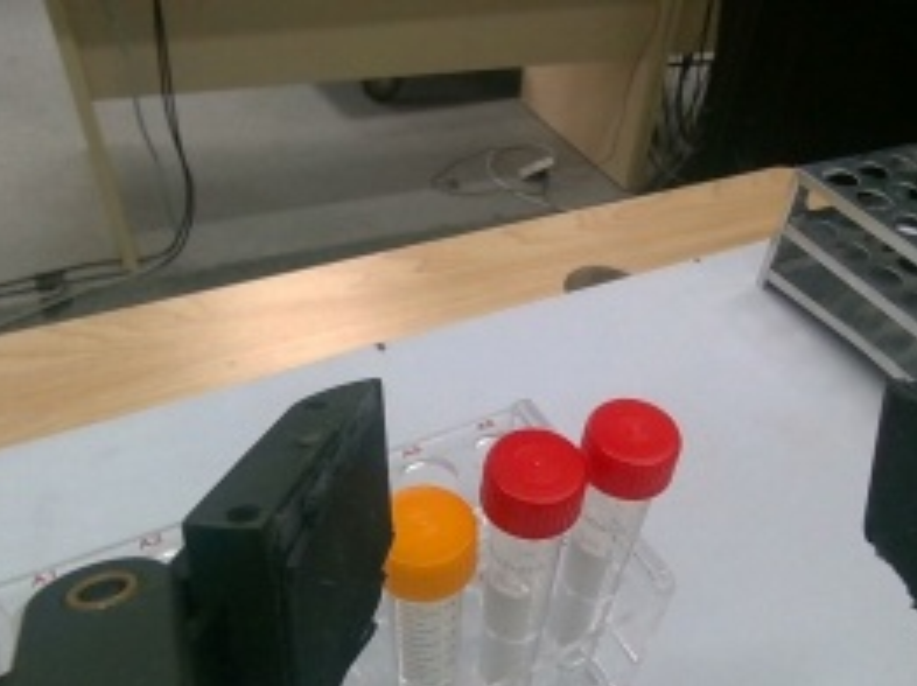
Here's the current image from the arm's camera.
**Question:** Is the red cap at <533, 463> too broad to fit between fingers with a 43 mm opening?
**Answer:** No

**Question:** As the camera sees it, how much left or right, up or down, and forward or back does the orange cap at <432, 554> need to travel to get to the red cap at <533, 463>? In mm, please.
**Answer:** 19 mm to the right / 16 mm up / 9 mm forward

